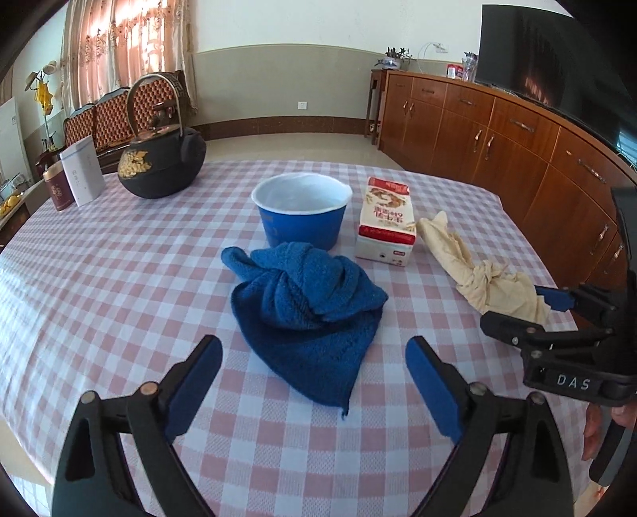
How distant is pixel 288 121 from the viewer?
6.936 ft

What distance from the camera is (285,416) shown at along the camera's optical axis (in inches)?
4.79

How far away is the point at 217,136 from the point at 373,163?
1.593 metres

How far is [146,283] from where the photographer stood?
7.42 inches

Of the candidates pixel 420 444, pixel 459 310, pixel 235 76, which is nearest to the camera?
pixel 420 444

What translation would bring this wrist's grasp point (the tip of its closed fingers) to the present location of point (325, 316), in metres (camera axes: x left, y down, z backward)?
(-0.009, -0.007, -0.019)

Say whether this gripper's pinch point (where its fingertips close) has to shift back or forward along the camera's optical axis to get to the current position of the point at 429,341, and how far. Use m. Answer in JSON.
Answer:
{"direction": "forward", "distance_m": 0.027}

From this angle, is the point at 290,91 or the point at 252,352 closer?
the point at 252,352

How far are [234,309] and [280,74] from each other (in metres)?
2.485

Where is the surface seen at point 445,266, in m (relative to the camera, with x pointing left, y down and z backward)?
(-0.116, -0.004, -0.188)

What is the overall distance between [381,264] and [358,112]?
2.557m

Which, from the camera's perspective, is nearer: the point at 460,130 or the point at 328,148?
the point at 460,130

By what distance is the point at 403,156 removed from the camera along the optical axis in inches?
62.79

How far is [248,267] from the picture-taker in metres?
0.158

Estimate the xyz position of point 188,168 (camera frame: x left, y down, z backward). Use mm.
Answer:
(172, -144, -288)

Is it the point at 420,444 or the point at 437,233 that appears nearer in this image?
the point at 420,444

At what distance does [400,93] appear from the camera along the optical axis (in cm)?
137.8

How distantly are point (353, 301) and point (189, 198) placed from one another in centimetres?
27.4

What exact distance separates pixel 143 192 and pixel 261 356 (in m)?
0.302

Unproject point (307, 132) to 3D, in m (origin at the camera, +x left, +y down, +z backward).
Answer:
(0.038, -1.438, -2.228)

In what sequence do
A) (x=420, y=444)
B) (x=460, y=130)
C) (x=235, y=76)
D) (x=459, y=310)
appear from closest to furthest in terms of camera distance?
(x=420, y=444) → (x=459, y=310) → (x=460, y=130) → (x=235, y=76)

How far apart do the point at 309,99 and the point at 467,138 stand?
1.678 m

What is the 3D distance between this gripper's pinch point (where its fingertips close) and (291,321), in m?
0.018

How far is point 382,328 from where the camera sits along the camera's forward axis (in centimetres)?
16.6

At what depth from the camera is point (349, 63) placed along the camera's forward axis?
1.702 m

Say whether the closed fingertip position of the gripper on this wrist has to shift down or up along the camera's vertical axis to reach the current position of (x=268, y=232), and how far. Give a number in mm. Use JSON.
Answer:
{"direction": "up", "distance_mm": 68}

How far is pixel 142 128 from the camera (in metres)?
1.587
